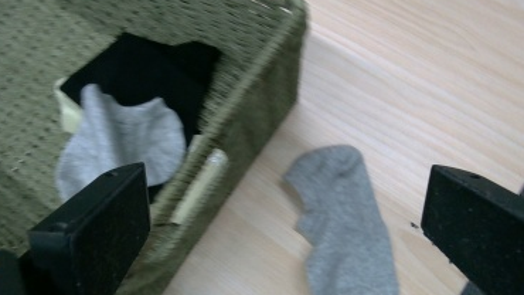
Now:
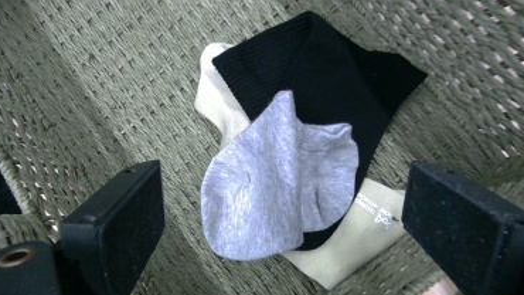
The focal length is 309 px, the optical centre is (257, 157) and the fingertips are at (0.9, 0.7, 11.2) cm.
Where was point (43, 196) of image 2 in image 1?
out of view
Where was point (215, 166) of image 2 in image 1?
[67, 157]
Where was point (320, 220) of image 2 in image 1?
[163, 174]
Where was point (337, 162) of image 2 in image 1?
[166, 128]
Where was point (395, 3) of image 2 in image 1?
[184, 8]
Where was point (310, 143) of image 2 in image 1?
[131, 118]
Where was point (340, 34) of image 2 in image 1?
[155, 42]
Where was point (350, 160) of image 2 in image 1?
[173, 124]
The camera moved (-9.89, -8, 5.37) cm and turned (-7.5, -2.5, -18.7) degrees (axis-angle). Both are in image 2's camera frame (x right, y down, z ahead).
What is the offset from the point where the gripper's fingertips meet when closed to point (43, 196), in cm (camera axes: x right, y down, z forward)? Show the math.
Same point in image 1: out of view, so can't triangulate
Estimated depth ~ 19.0 cm
Right of the camera = (x - centre x) * depth / focal length = (43 - 257) * 19.0 / 309 = -13.2 cm
Down from the camera = (y - centre y) * depth / focal length = (196 - 157) * 19.0 / 309 = 2.4 cm
From the fingertips = (right, down, depth) - fingertips = (-13.2, 2.4, 19.0) - (0.9, 0.7, 11.2) = (-14.1, 1.7, 7.8) cm
Between the fingers? no
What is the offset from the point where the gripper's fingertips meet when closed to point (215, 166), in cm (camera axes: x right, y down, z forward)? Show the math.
Same point in image 1: (67, 157)
Lens distortion: small
With the camera's turn undone = (67, 157) rotated by (7.5, 2.5, 18.7) degrees = (98, 59)
Disparity in x = 98 - 215 = -117 px
Pixels from centre = 98 - 257 = -159 px
Depth = (focal length * move right - pixels from centre * move ahead) / disparity = (309 * (-9.89) - (-159) * 5.37) / (-117) = (-3056.01 - (-853.83)) / (-117) = -2202.18 / (-117) = 18.8 cm
Right of the camera = (x - centre x) * depth / focal length = (215 - 257) * 18.8 / 309 = -2.6 cm
Down from the camera = (y - centre y) * depth / focal length = (166 - 157) * 18.8 / 309 = 0.5 cm
From the fingertips = (right, down, depth) - fingertips = (-2.6, 0.5, 18.8) - (0.9, 0.7, 11.2) = (-3.5, -0.2, 7.6) cm
Between the fingers? no
